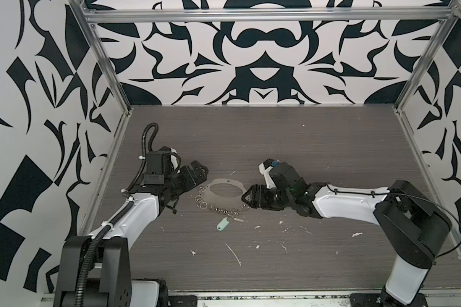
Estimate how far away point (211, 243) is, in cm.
87.4
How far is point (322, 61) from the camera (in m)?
1.116
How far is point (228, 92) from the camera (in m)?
1.222
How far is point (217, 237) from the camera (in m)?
0.886
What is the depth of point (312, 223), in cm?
90.9
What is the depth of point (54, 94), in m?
0.834
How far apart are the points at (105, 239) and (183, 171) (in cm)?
36.0
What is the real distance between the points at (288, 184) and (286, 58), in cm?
56.3
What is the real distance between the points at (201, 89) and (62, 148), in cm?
54.5
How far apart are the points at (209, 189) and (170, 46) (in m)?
0.532
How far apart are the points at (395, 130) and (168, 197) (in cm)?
95.6
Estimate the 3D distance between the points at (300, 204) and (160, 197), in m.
0.328
